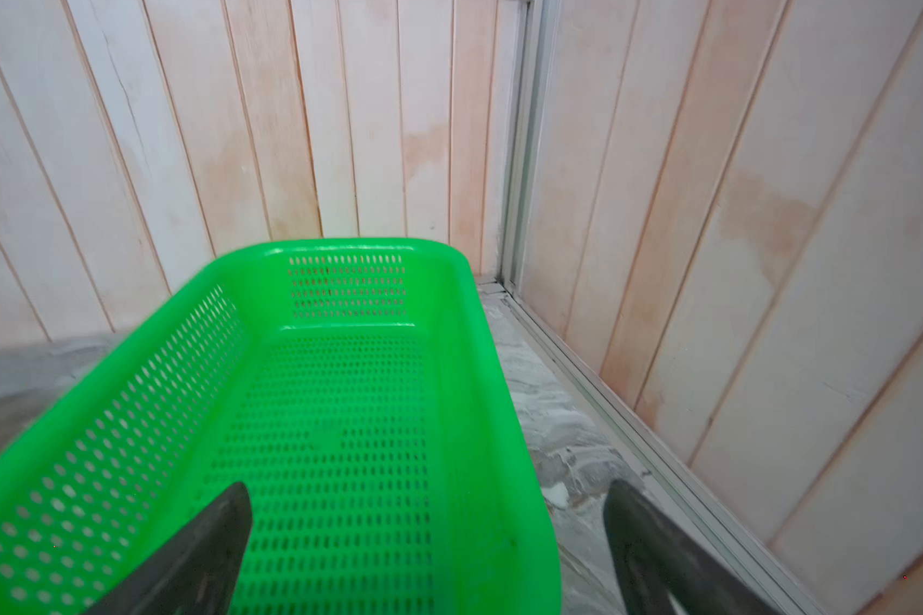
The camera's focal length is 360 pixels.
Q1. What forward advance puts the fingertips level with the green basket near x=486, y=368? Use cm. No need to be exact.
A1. Around 12 cm

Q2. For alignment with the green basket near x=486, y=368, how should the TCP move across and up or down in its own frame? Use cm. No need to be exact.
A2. 3 cm right, 5 cm down

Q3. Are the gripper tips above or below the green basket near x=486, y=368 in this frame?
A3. Below

